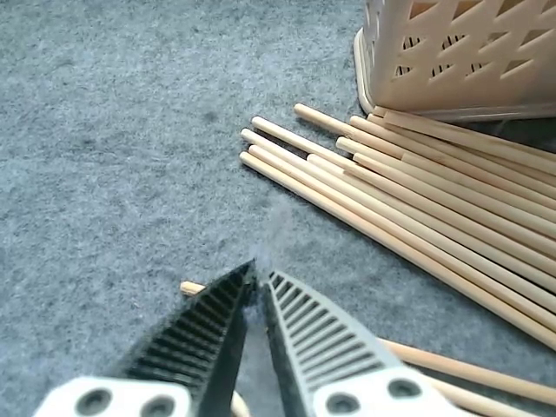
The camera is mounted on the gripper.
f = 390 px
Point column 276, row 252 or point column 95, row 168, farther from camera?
point column 95, row 168
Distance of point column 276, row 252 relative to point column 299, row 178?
~0.037 m
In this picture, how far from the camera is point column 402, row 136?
~0.190 m
